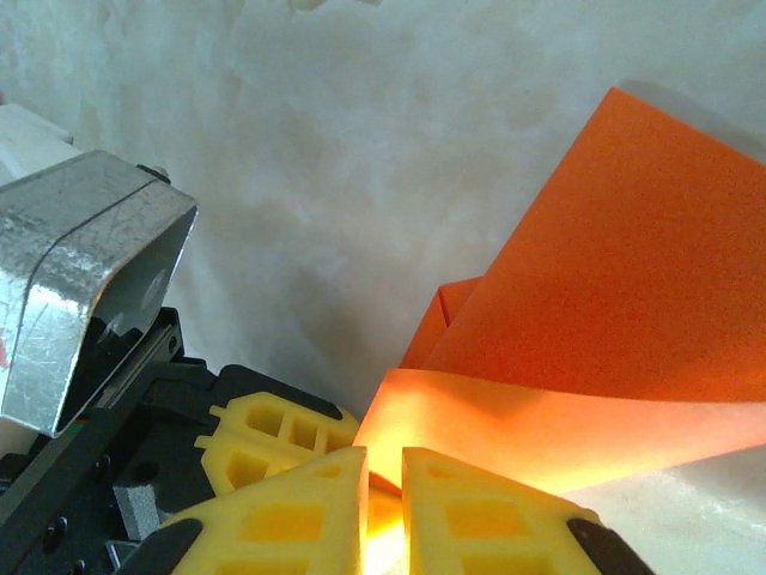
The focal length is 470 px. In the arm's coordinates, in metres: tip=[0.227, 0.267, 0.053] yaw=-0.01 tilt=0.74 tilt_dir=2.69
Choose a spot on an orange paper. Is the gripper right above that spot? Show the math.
Orange paper: pixel (624, 290)
Where the gripper would land: (454, 425)
Error right in the image ≈ 0.033 m
Error up in the image ≈ 0.035 m
Image right, in the arm's axes = (cos(yaw), sin(yaw)) = (cos(-0.01), sin(-0.01)) = (1.000, -0.010)
Image up, in the arm's axes = (-sin(yaw), cos(yaw)) = (0.010, 1.000)
Move = error right * image right + error up * image up = 0.033 * (1.000, -0.010) + 0.035 * (0.010, 1.000) = (0.033, 0.035) m
Target = tip + move = (0.227, 0.267) + (0.033, 0.035) = (0.260, 0.302) m
Distance to move = sqrt(0.033^2 + 0.035^2) = 0.048 m
Lined up (within 0.02 m)? 0.048 >= 0.02, so no
